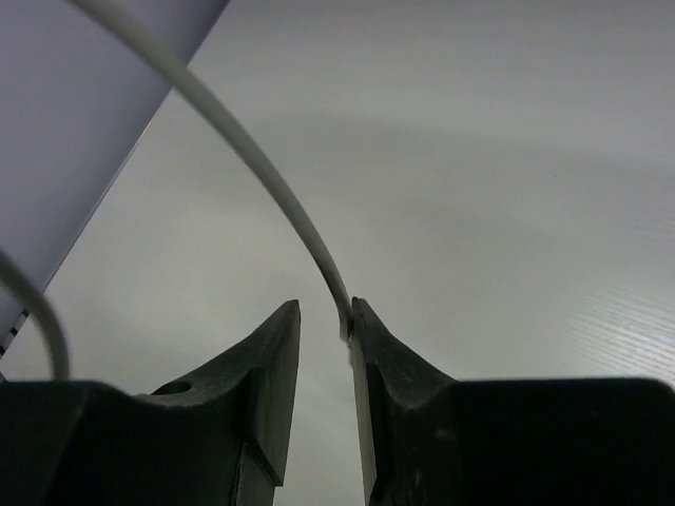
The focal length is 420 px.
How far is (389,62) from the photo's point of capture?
1.445 feet

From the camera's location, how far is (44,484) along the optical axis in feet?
0.096

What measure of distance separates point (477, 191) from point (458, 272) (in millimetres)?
71

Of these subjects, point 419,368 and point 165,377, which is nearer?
point 419,368

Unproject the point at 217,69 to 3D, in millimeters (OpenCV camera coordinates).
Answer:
(-174, -267, 590)

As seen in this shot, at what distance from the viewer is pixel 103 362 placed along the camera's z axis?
45.5cm

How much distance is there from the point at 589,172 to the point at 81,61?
0.639 m

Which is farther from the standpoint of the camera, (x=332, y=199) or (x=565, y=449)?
(x=332, y=199)

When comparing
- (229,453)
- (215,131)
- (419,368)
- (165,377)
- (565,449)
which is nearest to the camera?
(565,449)

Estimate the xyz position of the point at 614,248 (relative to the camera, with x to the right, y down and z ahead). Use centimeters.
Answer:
(18.4, -0.5, 27.7)

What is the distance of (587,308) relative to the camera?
270mm

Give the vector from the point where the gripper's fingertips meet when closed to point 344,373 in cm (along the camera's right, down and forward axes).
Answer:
(0.9, 7.3, 17.7)

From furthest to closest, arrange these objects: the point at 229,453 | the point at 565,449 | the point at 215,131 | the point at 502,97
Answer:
the point at 215,131
the point at 502,97
the point at 229,453
the point at 565,449

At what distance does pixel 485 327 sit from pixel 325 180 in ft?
0.689

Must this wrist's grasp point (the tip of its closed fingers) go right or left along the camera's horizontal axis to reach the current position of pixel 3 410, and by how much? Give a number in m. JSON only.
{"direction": "left", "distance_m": 0.021}

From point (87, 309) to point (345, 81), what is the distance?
411 millimetres

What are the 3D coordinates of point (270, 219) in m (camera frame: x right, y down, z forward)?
(-0.071, -0.037, 0.427)

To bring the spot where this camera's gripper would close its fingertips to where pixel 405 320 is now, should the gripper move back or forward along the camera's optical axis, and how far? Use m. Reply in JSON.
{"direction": "forward", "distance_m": 0.172}

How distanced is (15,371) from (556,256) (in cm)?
62.8

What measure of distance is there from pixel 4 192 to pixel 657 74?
73.4cm

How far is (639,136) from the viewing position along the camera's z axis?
0.977 feet

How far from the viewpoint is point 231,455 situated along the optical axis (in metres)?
0.063

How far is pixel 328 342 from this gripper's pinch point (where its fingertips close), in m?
0.200

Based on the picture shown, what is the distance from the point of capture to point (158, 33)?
0.634 meters

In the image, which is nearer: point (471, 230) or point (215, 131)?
point (471, 230)

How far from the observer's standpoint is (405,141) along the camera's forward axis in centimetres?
39.0

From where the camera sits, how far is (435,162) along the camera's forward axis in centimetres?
36.7
